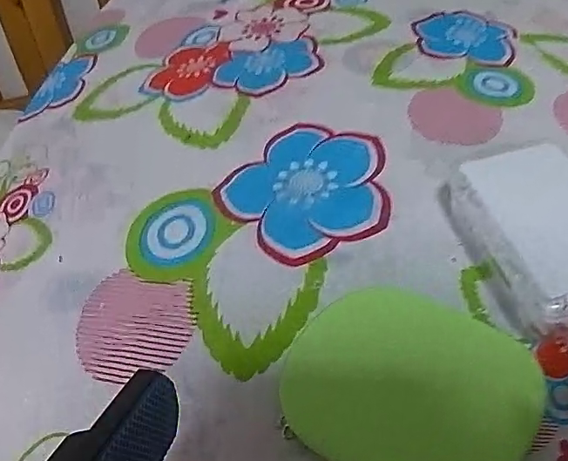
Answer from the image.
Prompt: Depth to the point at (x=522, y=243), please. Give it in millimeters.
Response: 183 millimeters

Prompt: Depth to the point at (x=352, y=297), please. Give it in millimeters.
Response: 205 millimeters

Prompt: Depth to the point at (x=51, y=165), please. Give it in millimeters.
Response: 307 millimeters

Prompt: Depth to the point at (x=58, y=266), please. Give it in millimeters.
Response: 250 millimeters

